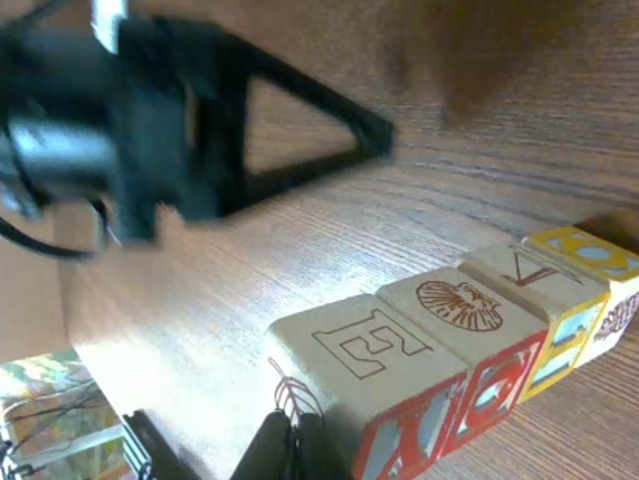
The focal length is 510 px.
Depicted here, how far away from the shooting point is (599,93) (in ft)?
0.538

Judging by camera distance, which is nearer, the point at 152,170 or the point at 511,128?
the point at 152,170

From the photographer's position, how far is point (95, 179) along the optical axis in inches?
6.46

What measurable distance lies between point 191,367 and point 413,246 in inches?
10.92

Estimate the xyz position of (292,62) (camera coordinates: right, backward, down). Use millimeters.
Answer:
(-15, -277, -97)

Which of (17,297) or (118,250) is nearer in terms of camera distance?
(118,250)

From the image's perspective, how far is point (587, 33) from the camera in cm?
16.5

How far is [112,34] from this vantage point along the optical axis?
0.138m

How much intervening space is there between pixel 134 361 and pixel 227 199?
438 millimetres

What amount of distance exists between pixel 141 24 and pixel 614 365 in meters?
0.182

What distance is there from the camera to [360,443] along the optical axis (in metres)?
0.085

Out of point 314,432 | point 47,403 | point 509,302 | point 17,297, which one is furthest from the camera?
point 47,403

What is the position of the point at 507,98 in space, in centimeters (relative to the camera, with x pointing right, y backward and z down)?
(6.8, -18.7, -5.1)

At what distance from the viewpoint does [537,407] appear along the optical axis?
0.192m

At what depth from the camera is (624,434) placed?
170 millimetres

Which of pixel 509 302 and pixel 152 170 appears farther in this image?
pixel 152 170

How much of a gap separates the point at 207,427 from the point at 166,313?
110 mm

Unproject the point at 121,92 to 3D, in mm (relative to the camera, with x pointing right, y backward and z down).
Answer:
(-56, -140, -42)

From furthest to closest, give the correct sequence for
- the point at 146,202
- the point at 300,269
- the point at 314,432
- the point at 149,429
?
the point at 149,429 > the point at 300,269 > the point at 146,202 > the point at 314,432

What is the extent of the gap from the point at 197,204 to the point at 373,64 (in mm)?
112

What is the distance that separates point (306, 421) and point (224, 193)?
0.108m

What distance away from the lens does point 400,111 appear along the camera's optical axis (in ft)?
0.738

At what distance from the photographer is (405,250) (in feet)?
0.761
